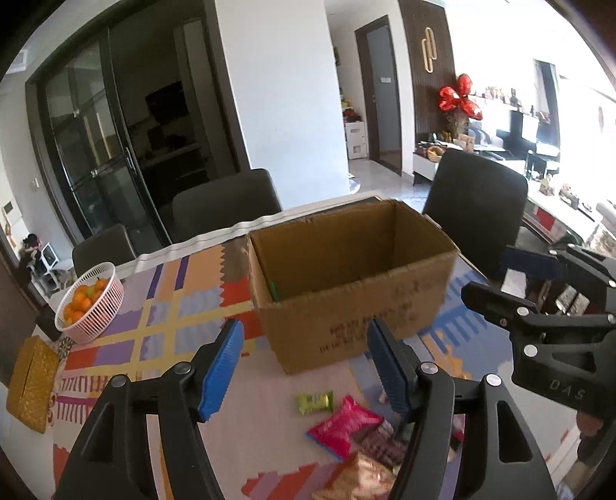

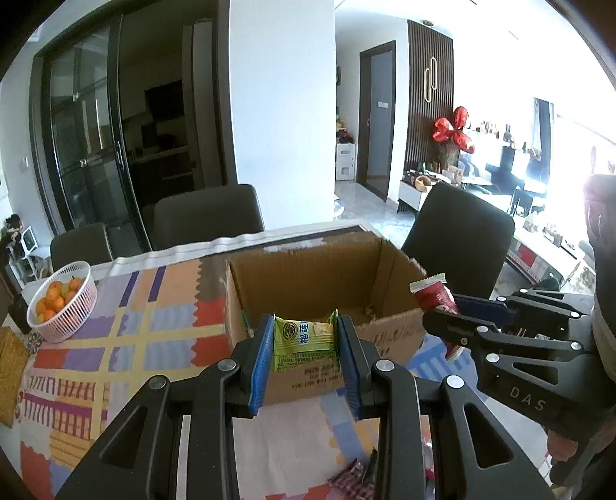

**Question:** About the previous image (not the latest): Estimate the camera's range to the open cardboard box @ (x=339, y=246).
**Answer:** 14.0 in

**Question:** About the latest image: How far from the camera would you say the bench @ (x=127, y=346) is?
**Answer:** 12.9 in

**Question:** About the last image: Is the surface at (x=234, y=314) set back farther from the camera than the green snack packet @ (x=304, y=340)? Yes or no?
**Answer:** yes

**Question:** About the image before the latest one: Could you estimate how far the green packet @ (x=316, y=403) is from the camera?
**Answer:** 9.9 in

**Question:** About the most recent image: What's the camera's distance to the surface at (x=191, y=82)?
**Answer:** 40.2 in

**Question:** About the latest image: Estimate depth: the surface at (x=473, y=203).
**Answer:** 24.5 in

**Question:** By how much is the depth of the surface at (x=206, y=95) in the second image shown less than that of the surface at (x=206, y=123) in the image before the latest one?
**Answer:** 6.4 in

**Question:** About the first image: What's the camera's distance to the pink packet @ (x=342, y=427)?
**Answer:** 8.2 in

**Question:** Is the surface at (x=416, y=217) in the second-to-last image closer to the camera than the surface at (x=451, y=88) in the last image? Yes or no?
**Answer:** yes

